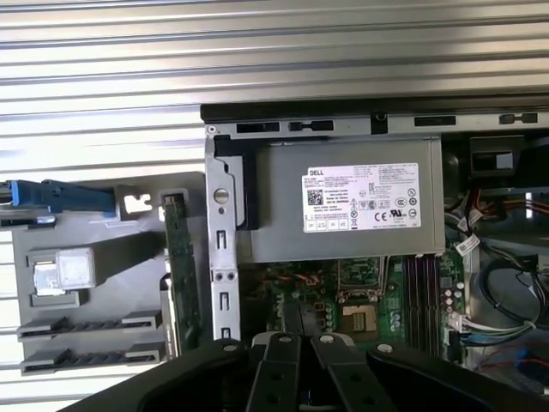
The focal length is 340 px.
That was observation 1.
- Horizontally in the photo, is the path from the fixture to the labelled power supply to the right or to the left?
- right
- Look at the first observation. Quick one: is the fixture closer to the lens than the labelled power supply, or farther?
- farther
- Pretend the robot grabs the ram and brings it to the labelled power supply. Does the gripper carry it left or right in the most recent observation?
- right
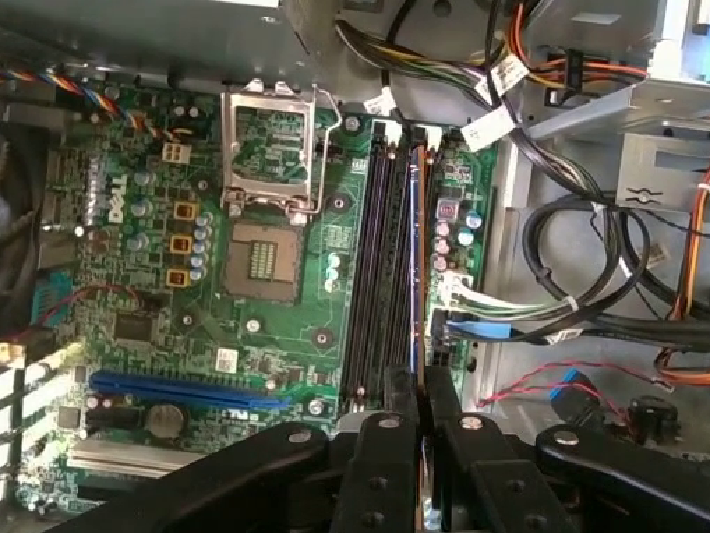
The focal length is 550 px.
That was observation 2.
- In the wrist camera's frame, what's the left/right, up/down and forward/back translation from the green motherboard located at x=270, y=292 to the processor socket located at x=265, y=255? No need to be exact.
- left 0cm, up 2cm and forward 0cm
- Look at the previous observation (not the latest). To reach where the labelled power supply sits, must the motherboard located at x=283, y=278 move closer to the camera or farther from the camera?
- closer
